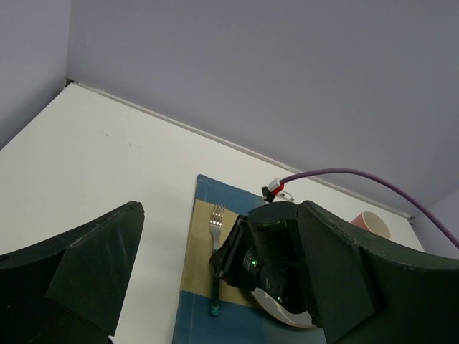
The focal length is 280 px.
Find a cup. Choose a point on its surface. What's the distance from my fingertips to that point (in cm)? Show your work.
Where the fingertips would meet: pixel (220, 206), depth ≈ 14.9 cm
Cup: pixel (368, 221), depth ≈ 64.6 cm
Ahead = object depth - fingertip depth = 64.6 - 14.9 = 49.7 cm
Right of the fingertips ≈ 32.4 cm
Down from the fingertips ≈ 9.0 cm
Straight-line distance = √(ahead² + right² + down²) = √(49.7² + 32.4² + 9.0²) = 60.0 cm
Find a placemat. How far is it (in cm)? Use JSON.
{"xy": [241, 322], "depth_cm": 43.9}
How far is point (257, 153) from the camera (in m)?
0.804
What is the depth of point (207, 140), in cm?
74.6
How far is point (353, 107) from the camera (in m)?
0.713
